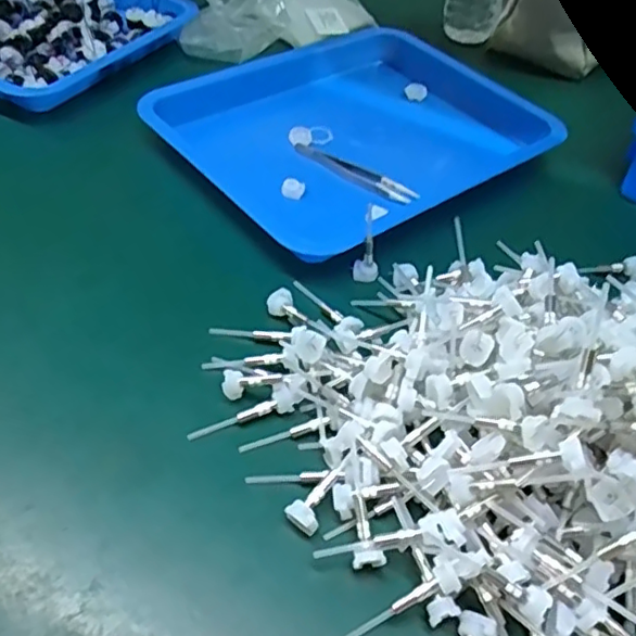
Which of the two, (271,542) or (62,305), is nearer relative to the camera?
(271,542)

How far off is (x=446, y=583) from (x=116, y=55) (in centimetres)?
55.4

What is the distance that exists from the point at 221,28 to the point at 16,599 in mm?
589

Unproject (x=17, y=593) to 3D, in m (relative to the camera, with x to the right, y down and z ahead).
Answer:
(-0.148, 0.136, 0.330)

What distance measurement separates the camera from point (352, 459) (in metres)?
0.38

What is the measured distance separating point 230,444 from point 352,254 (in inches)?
7.24

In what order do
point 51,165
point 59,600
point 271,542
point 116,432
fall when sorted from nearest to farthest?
point 59,600 < point 271,542 < point 116,432 < point 51,165

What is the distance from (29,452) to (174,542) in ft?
0.34

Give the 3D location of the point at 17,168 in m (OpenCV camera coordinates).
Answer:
(-0.252, -0.126, 0.562)

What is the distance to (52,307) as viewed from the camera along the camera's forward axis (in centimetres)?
45.9

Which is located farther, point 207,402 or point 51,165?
point 51,165

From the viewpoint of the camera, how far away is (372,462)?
0.37m

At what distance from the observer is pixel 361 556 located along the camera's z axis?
34.3cm

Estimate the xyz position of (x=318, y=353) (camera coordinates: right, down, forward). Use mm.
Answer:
(0, 22, 411)

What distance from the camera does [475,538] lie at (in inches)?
13.70

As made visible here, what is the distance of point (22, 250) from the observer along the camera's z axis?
49.3 cm

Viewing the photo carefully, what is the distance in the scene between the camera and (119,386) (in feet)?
1.40

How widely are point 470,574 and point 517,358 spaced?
0.11 m

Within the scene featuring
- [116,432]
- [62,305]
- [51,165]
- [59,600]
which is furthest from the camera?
[51,165]

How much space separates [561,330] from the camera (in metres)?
0.37

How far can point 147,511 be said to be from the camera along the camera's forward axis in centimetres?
36.6

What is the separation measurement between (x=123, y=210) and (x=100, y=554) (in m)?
0.29
